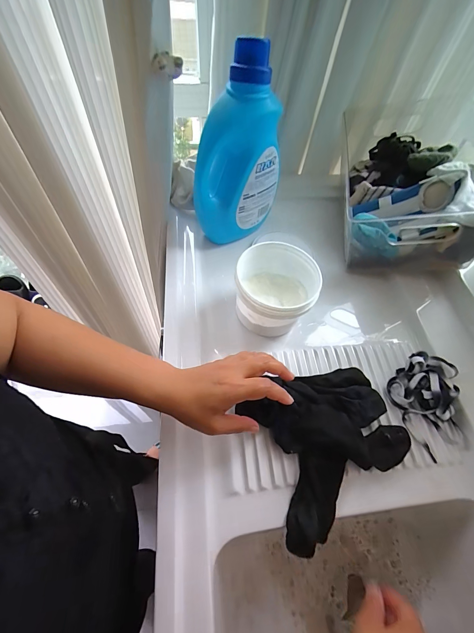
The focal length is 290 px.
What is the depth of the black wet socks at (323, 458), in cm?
37.5
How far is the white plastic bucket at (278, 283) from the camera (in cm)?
46.5
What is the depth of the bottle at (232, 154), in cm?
49.0
